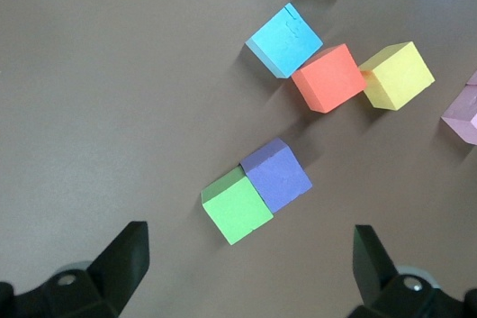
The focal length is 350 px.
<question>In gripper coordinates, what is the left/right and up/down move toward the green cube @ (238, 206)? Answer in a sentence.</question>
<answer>To center the green cube @ (238, 206) on the tool axis, the gripper moves 3.0cm left and 6.7cm down.</answer>
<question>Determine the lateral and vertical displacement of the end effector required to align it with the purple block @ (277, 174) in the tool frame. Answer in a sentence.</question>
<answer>To center the purple block @ (277, 174) on the tool axis, the gripper moves 1.4cm right and 3.2cm down.</answer>
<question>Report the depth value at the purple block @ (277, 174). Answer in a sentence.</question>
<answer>From the viewpoint of this photo, the purple block @ (277, 174) is 40.3cm away.</answer>
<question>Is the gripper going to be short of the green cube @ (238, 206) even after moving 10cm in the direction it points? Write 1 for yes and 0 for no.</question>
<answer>1</answer>
